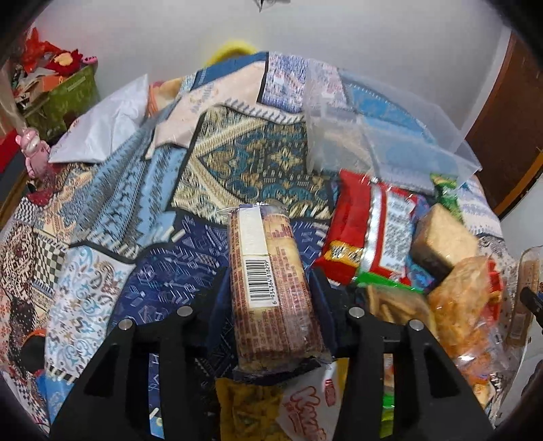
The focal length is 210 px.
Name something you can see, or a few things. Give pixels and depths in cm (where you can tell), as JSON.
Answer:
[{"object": "wooden door", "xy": [509, 129]}, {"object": "orange snack bag", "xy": [465, 305]}, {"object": "long biscuit pack", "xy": [272, 282], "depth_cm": 10.6}, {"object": "white plastic bag", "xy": [109, 126], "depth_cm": 45.2}, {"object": "tan wafer block", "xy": [441, 241], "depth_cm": 14.7}, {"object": "clear plastic bin", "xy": [390, 136]}]

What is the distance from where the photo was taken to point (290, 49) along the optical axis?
910 millimetres

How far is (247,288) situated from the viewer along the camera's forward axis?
0.102 metres

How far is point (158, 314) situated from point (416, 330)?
0.548ft

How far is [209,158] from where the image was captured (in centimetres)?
23.8

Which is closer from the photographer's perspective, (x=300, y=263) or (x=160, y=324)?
(x=160, y=324)

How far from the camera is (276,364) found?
80 mm

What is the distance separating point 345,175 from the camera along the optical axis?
0.199m

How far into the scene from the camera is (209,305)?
8.2 cm

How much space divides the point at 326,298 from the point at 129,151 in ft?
1.118

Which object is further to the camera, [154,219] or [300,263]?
[154,219]

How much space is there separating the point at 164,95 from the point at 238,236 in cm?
58.4

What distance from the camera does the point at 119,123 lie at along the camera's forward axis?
0.464 meters

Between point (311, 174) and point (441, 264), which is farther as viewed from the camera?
point (311, 174)

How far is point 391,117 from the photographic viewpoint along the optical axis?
12.78 inches

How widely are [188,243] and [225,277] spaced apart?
0.068m

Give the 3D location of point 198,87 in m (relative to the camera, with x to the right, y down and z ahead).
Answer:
(-0.189, -0.341, 0.435)

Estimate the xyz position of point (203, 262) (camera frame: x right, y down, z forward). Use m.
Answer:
(-0.054, 0.034, 0.156)
